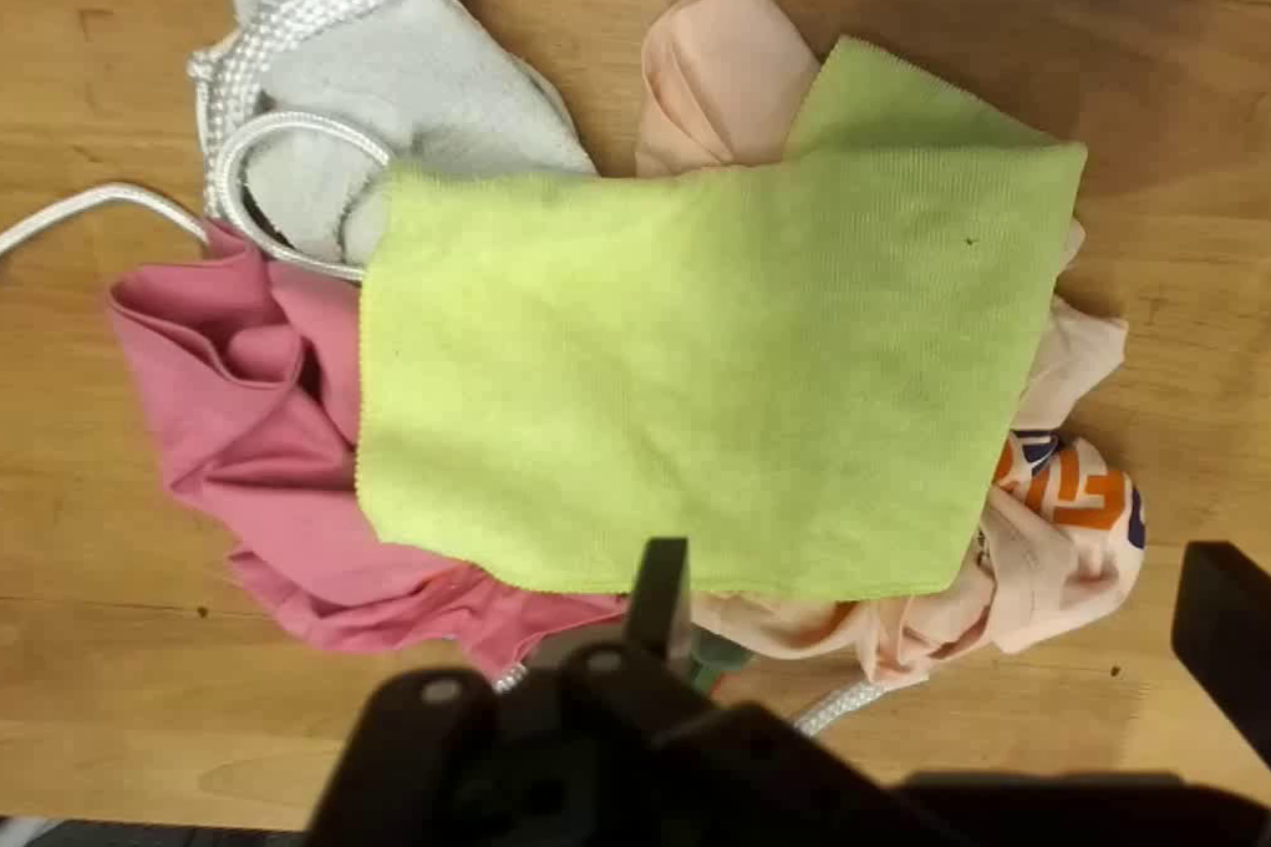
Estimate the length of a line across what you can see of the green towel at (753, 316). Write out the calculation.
Real size ≈ 23.3 cm
Edges: (363, 306), (1043, 324)
Size in the image = √((1043 - 363)² + (324 - 306)²) = 680 px
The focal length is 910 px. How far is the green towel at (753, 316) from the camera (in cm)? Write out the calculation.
Distance from the camera = focal length × real size / size in the image = 910 × 23.3 / 680 = 31.2 cm
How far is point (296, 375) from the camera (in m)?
0.318
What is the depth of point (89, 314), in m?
0.381
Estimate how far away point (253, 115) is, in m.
0.310
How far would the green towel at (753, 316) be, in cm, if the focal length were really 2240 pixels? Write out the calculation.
Distance from the camera = focal length × real size / size in the image = 2240 × 23.3 / 680 = 76.8 cm
